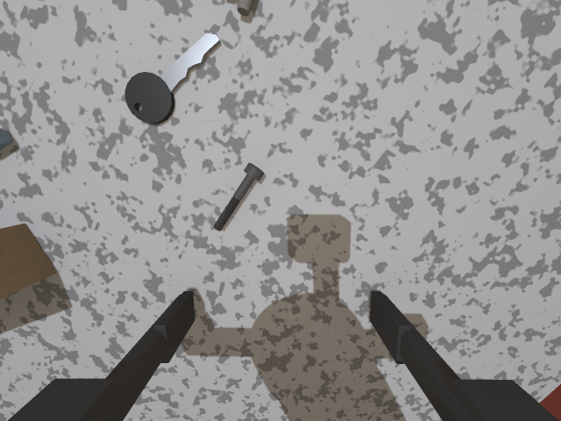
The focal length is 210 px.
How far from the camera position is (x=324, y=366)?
0.449ft

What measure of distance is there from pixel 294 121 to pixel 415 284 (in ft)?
0.381

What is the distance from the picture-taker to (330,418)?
0.480 ft

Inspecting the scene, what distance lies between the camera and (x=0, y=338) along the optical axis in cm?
13.9

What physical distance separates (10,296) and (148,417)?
122 mm

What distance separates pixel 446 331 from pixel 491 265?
0.159 ft

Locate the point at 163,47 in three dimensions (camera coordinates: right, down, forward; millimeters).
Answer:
(-56, -78, 100)

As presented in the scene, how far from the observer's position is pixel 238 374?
140 millimetres

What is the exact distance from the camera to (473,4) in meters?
0.093

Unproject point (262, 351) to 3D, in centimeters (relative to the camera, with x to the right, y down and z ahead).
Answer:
(-1.2, 9.2, 13.6)

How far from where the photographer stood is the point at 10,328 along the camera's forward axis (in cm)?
13.7

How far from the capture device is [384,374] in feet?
0.450

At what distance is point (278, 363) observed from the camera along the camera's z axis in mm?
137

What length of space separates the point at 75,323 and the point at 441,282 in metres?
0.229
